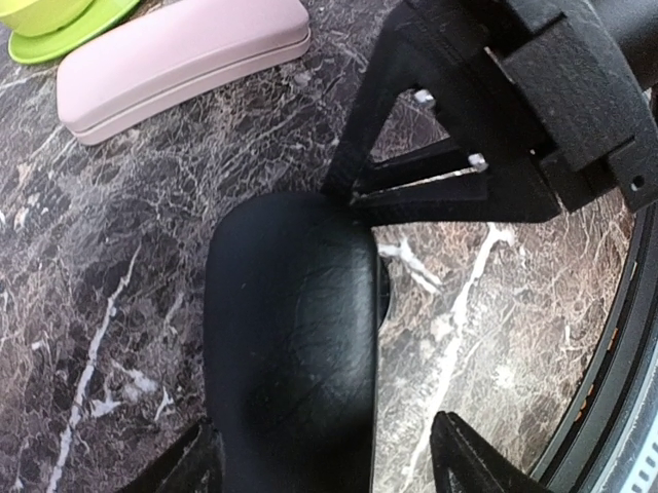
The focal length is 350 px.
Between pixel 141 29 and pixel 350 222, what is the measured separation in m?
0.19

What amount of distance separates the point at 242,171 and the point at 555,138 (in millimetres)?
155

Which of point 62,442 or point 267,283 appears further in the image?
point 62,442

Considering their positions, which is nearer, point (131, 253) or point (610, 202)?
point (131, 253)

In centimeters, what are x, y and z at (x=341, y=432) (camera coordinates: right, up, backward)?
(0.7, -5.8, -9.9)

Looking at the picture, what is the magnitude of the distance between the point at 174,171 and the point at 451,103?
15.4 cm

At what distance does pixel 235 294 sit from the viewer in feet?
0.37

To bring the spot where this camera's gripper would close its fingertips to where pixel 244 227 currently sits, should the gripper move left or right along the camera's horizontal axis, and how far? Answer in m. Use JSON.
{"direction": "left", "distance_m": 0.029}

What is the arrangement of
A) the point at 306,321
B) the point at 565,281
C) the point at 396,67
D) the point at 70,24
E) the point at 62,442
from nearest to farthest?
the point at 396,67 < the point at 306,321 < the point at 62,442 < the point at 565,281 < the point at 70,24

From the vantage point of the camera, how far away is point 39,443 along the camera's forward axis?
13.3cm

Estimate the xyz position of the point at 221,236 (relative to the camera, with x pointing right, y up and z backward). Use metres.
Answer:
(-0.035, 0.004, -0.123)

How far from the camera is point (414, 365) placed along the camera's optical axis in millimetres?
158

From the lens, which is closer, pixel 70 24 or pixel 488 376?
pixel 488 376

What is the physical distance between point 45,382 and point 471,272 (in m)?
0.24

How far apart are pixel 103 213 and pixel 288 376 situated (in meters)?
0.14

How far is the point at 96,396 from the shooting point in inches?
5.71

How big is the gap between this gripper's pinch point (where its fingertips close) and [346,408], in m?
0.01

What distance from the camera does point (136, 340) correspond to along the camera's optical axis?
0.508 ft

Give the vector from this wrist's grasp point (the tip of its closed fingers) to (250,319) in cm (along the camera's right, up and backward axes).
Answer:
(-2.5, 3.1, -1.8)

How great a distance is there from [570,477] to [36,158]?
394 millimetres

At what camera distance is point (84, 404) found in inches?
5.64

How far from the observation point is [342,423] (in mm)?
100

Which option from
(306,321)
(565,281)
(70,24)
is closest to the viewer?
(306,321)

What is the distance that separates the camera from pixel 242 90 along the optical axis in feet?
0.65

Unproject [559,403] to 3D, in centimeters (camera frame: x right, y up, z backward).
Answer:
(13.5, -8.7, -15.3)

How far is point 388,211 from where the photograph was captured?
0.381 ft

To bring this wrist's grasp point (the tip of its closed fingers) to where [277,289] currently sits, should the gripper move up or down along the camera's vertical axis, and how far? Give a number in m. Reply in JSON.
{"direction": "up", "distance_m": 0.041}
